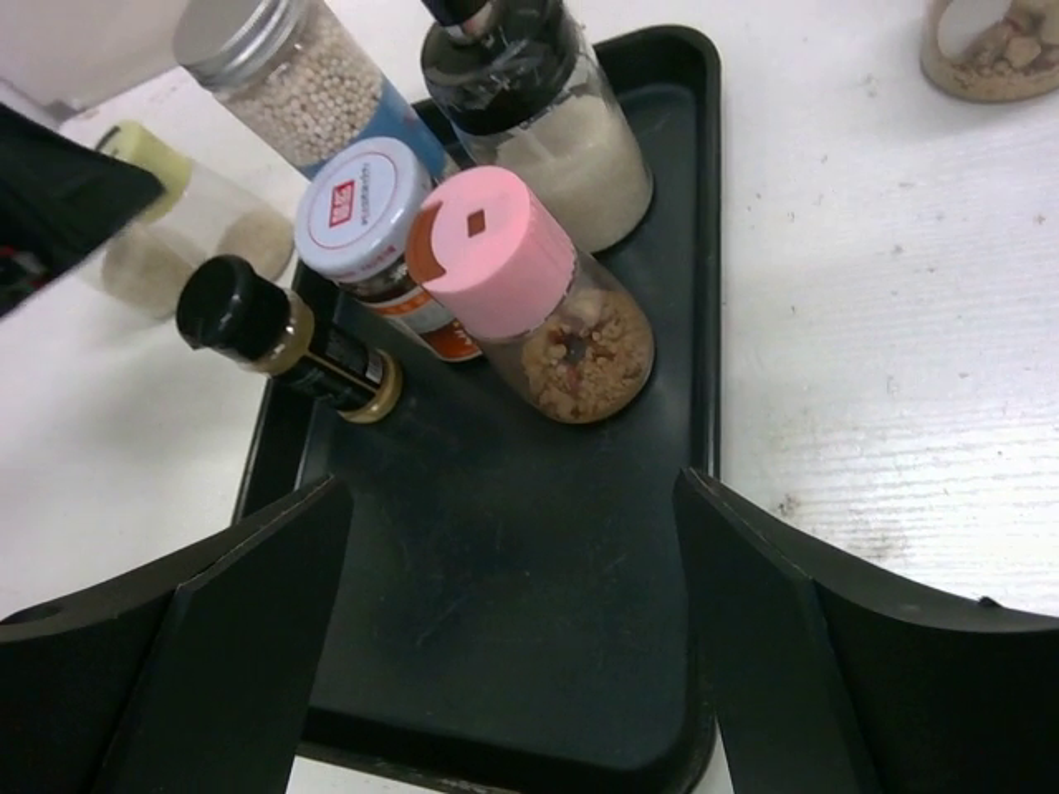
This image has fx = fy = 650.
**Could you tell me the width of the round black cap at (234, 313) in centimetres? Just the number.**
4.3

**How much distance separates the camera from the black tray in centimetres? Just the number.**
26.3

